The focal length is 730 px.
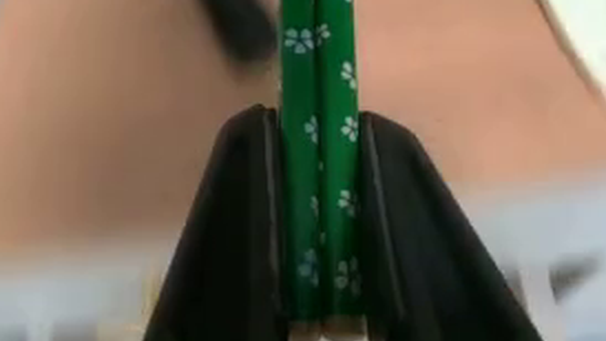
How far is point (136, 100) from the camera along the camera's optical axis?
242mm

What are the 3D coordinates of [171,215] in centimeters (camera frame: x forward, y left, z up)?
(22.8, 4.2, -1.4)

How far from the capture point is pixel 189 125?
23.8 centimetres

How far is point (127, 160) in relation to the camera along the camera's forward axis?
23.5 cm

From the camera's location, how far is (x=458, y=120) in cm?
23.3

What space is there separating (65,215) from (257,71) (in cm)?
7.8

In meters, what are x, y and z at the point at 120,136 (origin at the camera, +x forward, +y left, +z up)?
(0.238, 0.061, 0.012)

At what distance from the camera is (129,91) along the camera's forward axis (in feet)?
0.80

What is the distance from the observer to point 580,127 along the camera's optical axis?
0.23 m

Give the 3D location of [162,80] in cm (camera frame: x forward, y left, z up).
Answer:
(24.4, 4.8, 3.1)

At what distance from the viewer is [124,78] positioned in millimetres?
245

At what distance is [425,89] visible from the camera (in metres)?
0.24

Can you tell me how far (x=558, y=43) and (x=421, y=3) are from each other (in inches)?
1.83

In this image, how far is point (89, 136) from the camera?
0.24 m
